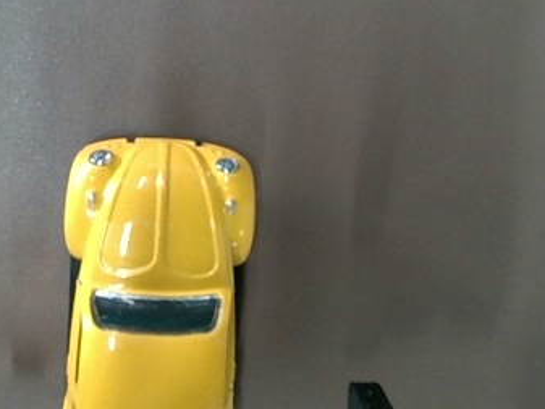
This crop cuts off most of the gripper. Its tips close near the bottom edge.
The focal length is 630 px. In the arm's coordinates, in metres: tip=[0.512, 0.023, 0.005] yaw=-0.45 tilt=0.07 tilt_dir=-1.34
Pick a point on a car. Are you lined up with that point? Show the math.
Car: pixel (156, 328)
Spot straight below the gripper: (164, 394)
Error right in the picture ≈ -0.002 m
Error up in the picture ≈ 0.025 m
Picture right, in the arm's axes = (cos(yaw), sin(yaw)) = (cos(-0.45), sin(-0.45)) = (0.900, -0.435)
Picture up, in the arm's axes = (-sin(yaw), cos(yaw)) = (0.435, 0.900)
Move = error right × picture right + error up × picture up = -0.002 × (0.900, -0.435) + 0.025 × (0.435, 0.900) = (0.009, 0.023) m
Goal = tip + move = (0.512, 0.023) + (0.009, 0.023) = (0.521, 0.046) m
Distance to move = √(0.009² + 0.023²) = 0.025 m
Lined up (within 0.02 m)? 0.025 ≥ 0.02, so no
